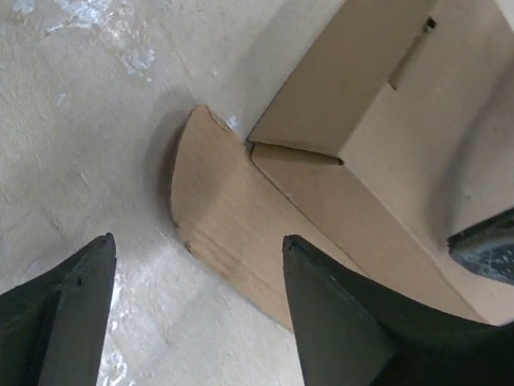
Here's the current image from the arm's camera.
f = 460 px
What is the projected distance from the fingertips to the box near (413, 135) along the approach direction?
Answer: about 2.5 cm
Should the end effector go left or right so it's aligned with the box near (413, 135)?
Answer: right
